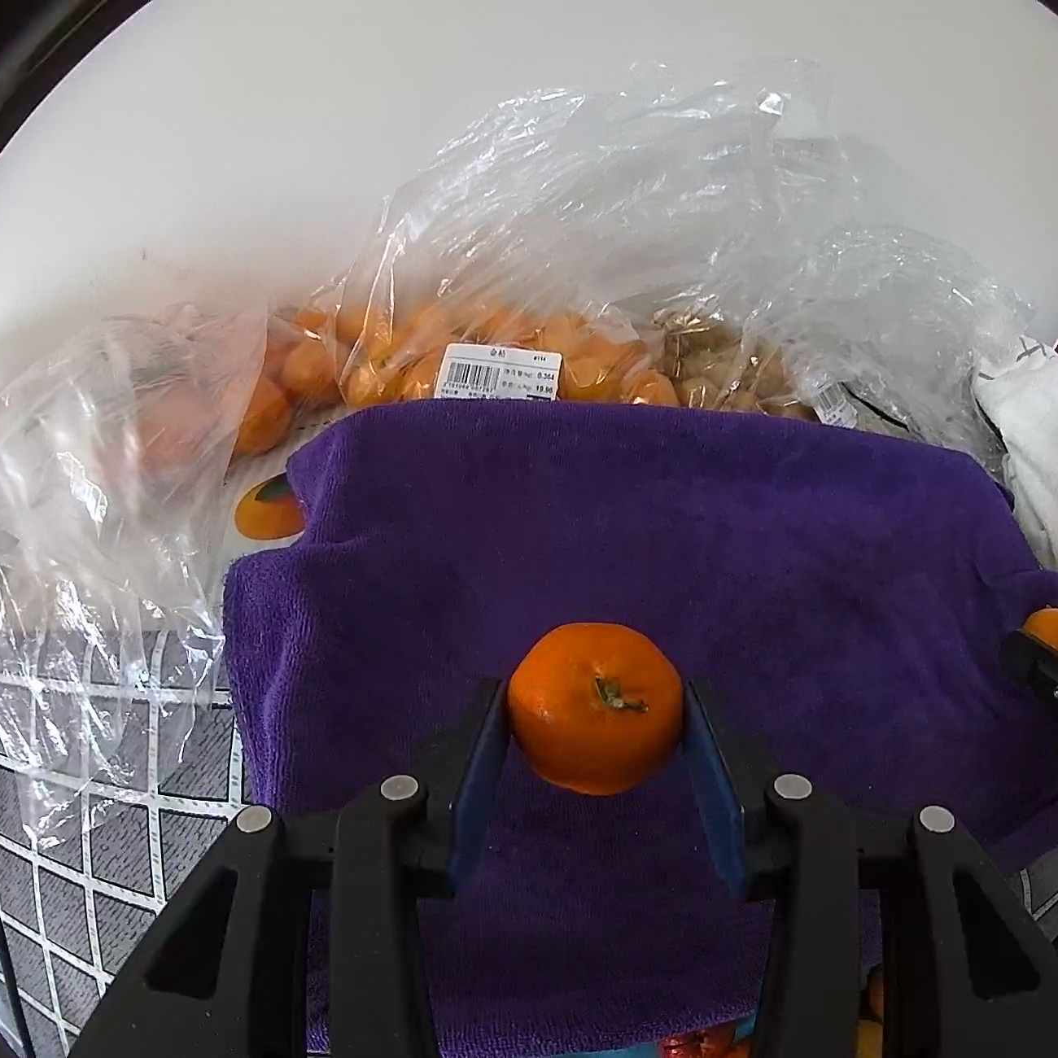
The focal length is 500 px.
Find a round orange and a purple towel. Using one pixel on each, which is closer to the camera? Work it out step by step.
Round orange: at (595, 699), depth ≈ 10.1 cm
Purple towel: at (844, 582), depth ≈ 20.3 cm
Compare the depths: 10.1 < 20.3
Answer: round orange
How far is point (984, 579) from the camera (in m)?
0.215
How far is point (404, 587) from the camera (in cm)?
15.7
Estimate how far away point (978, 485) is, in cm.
22.6
